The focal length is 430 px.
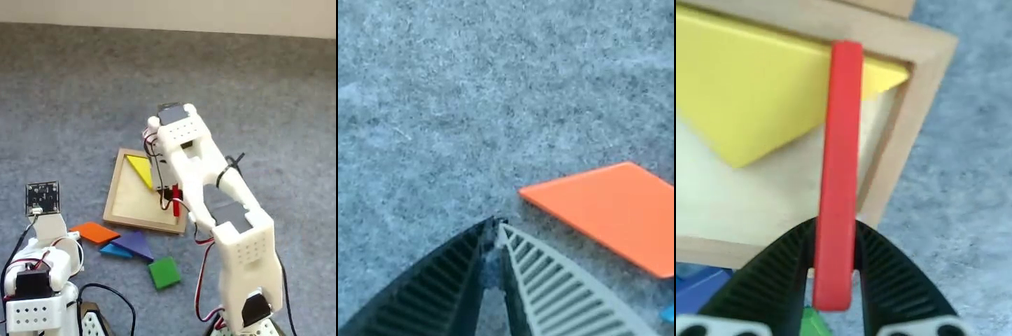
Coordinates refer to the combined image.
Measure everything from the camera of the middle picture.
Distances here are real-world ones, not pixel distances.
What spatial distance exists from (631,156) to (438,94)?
6.3 cm

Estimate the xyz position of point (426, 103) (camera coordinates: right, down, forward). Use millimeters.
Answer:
(-24, -20, 135)

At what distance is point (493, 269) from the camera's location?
0.386ft

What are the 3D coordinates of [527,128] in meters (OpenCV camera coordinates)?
(0.007, -0.012, 0.134)

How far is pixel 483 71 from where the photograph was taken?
0.445 ft

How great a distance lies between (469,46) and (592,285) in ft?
0.27

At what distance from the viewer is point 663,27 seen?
13.6 centimetres

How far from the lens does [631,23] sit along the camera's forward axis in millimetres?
136

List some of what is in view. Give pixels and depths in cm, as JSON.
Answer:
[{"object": "grey bench", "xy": [356, 77], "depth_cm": 13.6}]

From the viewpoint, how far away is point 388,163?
0.13 metres

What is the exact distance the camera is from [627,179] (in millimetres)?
124

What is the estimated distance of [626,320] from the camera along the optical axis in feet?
0.28

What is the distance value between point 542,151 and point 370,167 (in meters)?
0.05

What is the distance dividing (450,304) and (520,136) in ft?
0.19

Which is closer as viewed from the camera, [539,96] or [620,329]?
[620,329]

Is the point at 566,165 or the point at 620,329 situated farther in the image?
the point at 566,165

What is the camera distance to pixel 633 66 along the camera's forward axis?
135mm
